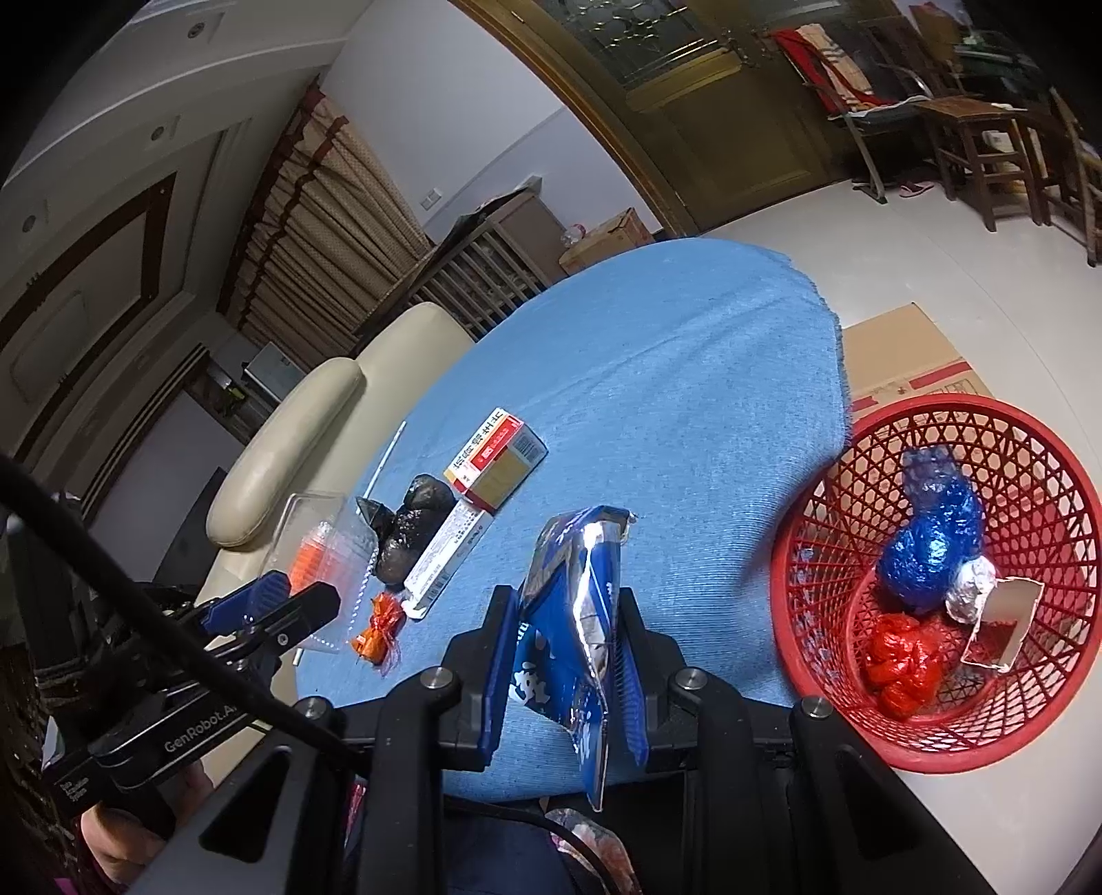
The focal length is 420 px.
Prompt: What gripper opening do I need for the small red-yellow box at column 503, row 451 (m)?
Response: 0.082

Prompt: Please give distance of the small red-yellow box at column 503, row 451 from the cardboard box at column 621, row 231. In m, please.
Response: 2.128

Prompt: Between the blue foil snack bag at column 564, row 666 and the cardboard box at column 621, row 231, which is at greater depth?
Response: cardboard box

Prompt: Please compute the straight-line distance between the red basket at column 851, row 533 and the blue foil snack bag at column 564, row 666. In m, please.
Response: 0.280

